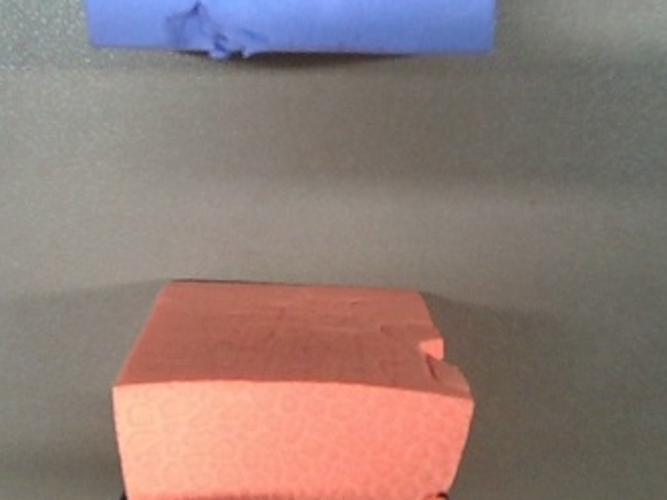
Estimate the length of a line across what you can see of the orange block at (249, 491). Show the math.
True size ≈ 5.4 cm
Opposite edges: (125, 491), (444, 491)
Size in the image = 444 − 125 = 319 px
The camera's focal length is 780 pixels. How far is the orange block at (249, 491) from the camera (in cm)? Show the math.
Distance = focal length × true size / size in the image = 780 × 5.4 / 319 = 13.2 cm
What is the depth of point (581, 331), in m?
0.191
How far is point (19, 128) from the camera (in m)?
0.177
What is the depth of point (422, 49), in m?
0.119
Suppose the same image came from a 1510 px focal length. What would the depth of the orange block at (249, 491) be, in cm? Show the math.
Distance = focal length × true size / size in the image = 1510 × 5.4 / 319 = 25.6 cm
